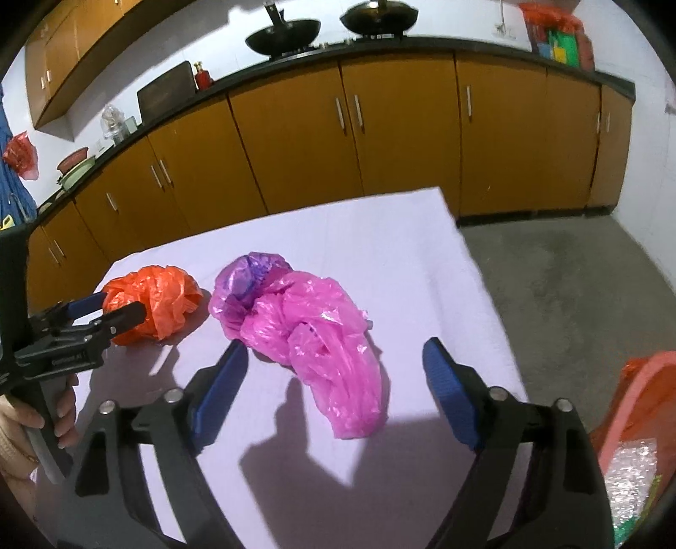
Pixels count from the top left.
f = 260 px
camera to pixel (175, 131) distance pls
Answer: 704 millimeters.
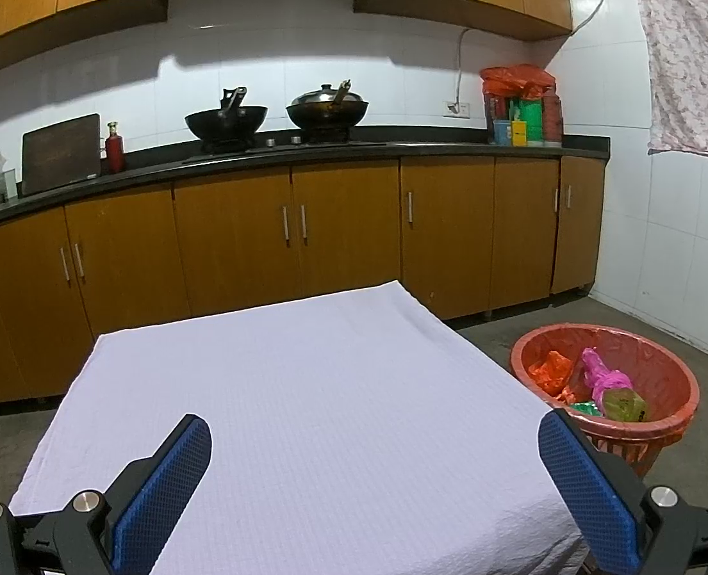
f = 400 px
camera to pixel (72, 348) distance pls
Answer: 1079 millimeters.
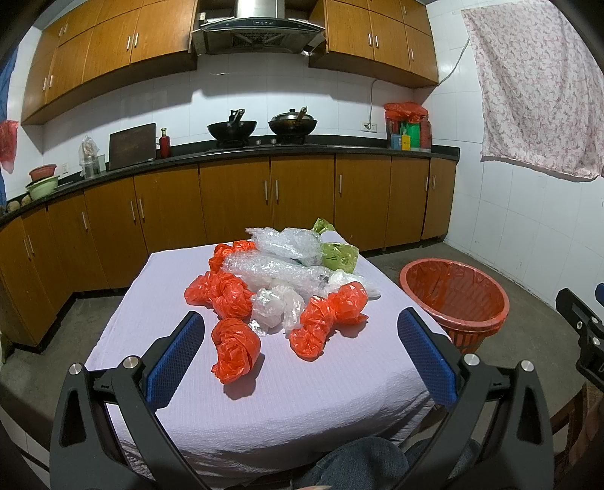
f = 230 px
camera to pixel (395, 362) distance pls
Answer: 270 millimeters.
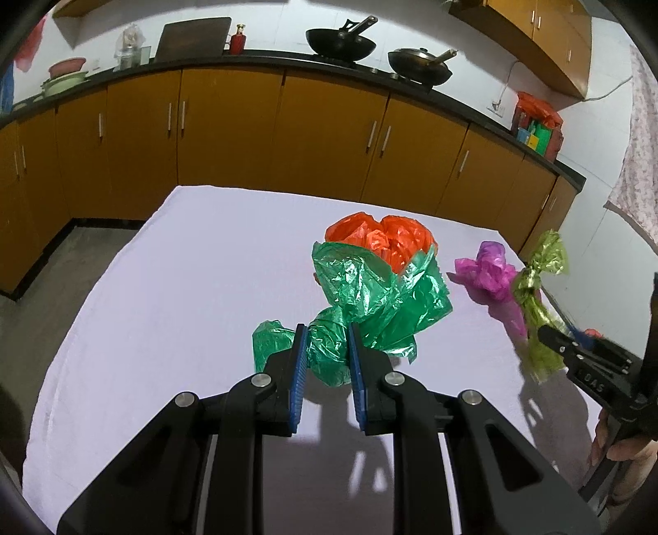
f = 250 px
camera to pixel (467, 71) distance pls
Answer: 1045 millimeters.
